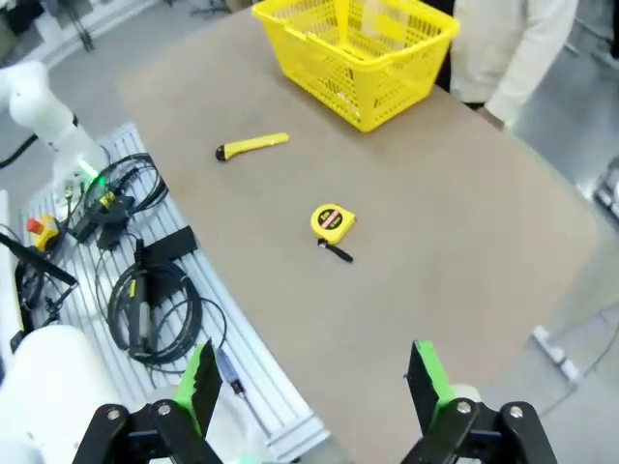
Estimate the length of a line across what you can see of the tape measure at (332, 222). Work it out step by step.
Physical size: about 7.7 cm
Edge pixels: (330, 251), (334, 204)
Size in the image = sqrt((334 - 330)^2 + (251 - 204)^2) = 47 px
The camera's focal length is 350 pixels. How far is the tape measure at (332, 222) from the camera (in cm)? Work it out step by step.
Distance from the camera = focal length * physical size / size in the image = 350 * 7.7 / 47 = 57.3 cm
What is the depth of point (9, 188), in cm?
211.1
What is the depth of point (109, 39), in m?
3.034
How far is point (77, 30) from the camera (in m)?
2.879
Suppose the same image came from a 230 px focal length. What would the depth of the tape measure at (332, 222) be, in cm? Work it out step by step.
Distance from the camera = focal length * physical size / size in the image = 230 * 7.7 / 47 = 37.7 cm
